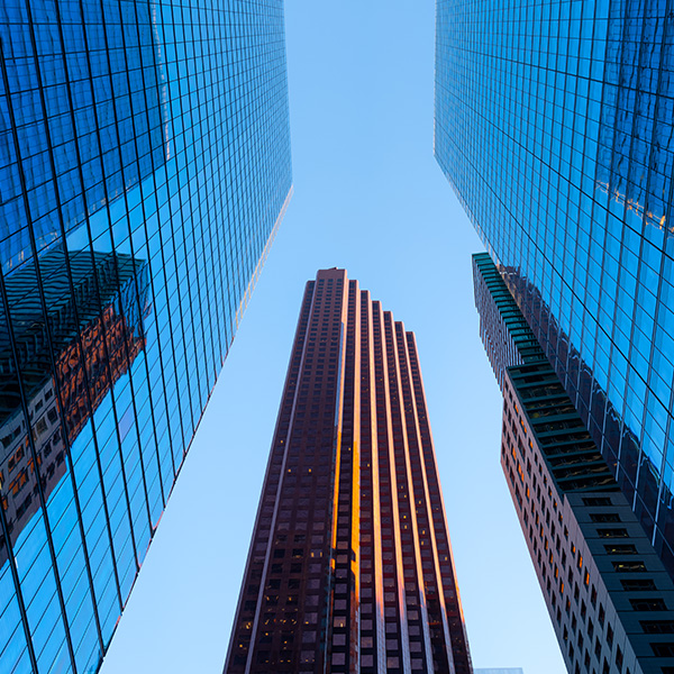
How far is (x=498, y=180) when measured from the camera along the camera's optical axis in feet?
219

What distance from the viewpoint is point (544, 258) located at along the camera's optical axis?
5122 cm

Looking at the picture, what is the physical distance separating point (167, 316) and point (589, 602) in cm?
4665

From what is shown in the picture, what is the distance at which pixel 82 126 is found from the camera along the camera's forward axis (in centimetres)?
2730

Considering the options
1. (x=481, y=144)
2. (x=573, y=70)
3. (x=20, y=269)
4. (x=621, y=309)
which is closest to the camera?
(x=20, y=269)

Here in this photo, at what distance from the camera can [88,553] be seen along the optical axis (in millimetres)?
28594

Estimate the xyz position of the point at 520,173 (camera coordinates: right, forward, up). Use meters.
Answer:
(19.01, 56.72, 16.91)

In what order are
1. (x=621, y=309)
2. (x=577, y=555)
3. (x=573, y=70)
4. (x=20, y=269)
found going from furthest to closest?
(x=577, y=555)
(x=573, y=70)
(x=621, y=309)
(x=20, y=269)

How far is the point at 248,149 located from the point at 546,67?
3600 cm

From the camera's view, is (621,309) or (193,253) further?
(193,253)

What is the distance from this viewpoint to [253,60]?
7519 cm

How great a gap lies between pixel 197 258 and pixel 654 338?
1349 inches

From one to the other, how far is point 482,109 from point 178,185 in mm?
49898

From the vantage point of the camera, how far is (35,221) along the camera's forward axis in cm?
2289

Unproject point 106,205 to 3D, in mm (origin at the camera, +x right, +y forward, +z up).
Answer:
(-12583, 29875, 7195)

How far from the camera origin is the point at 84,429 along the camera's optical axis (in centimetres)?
2783

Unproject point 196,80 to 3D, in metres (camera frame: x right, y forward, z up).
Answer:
(-12.15, 47.25, 22.13)

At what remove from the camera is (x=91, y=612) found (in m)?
29.1

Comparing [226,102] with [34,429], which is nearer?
[34,429]

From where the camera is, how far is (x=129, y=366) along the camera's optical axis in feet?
110

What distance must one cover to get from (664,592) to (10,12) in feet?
201

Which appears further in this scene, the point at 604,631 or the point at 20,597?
the point at 604,631

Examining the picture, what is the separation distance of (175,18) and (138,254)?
21215 millimetres
